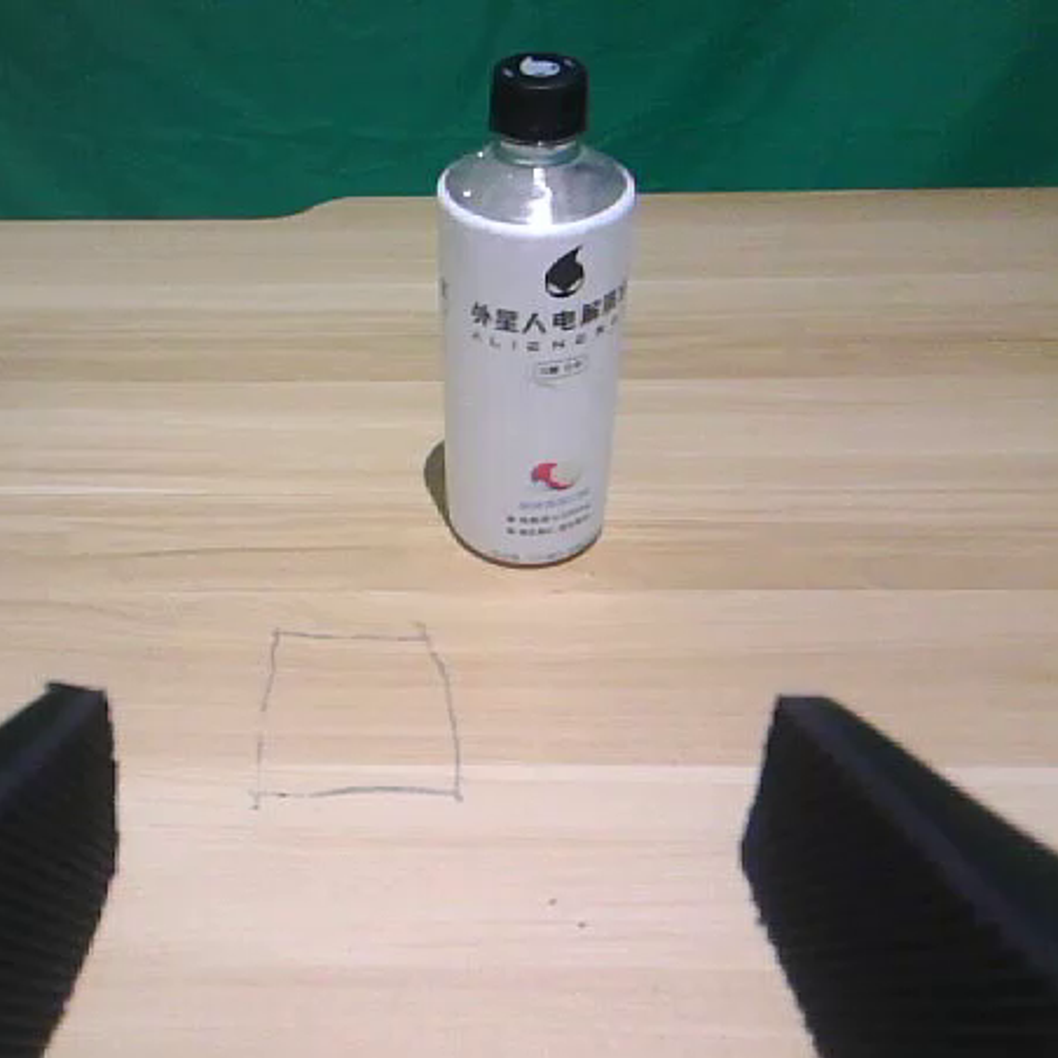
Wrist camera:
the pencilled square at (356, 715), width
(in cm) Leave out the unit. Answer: 6.9
